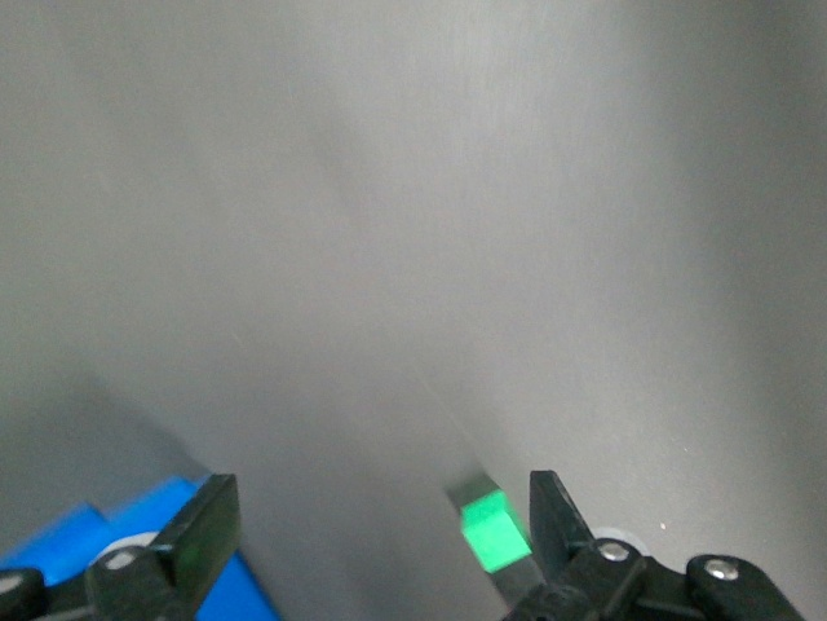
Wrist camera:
From where the picture was taken, the green cube seen at 495,534 is about 33.8 cm away.
Compared with the fingertips, the green cube seen at 495,534 sits off to the side by 6.3 cm right.
To center on the bin seen at 53,551, the arm must translate left.
To be level with the bin seen at 53,551, the gripper must still advance 12.5 cm.
